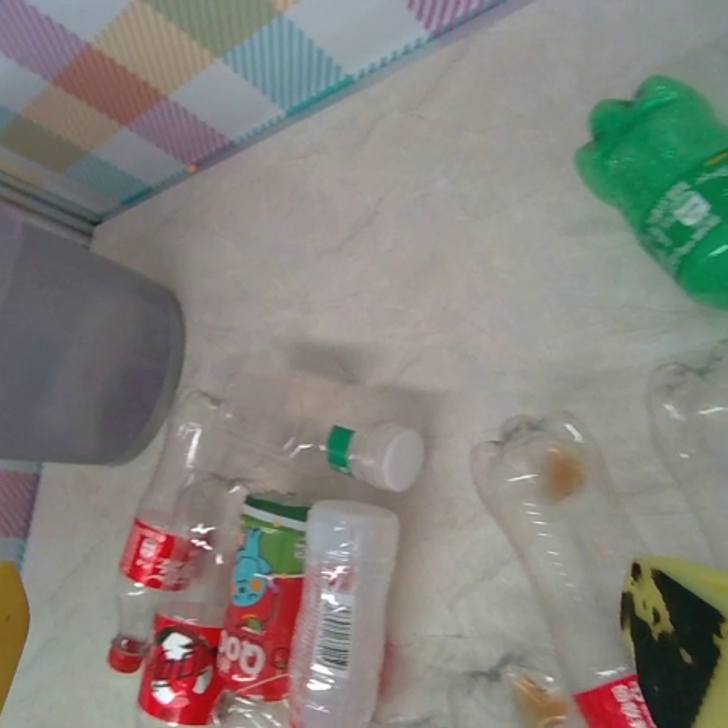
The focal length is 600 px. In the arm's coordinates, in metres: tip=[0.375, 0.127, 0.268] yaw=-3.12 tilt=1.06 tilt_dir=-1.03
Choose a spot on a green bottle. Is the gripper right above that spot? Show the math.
Green bottle: pixel (715, 213)
Going straight down, the gripper lands at: (693, 604)
Gap right in the image ≈ 0.055 m
Gap up in the image ≈ 0.149 m
Image right, in the arm's axes = (cos(yaw), sin(yaw)) = (cos(-3.12), sin(-3.12)) = (-1.000, -0.022)
Image up, in the arm's axes = (-sin(yaw), cos(yaw)) = (0.022, -1.000)
Move = gap right · image right + gap up · image up = 0.055 · (-1.000, -0.022) + 0.149 · (0.022, -1.000) = (-0.052, -0.150) m
Goal = tip + move = (0.375, 0.127) + (-0.052, -0.150) = (0.323, -0.023) m
Distance to move = √((-0.052)² + (-0.150)²) = 0.159 m
Lined up (within 0.02 m)? 0.159 ≥ 0.02, so no
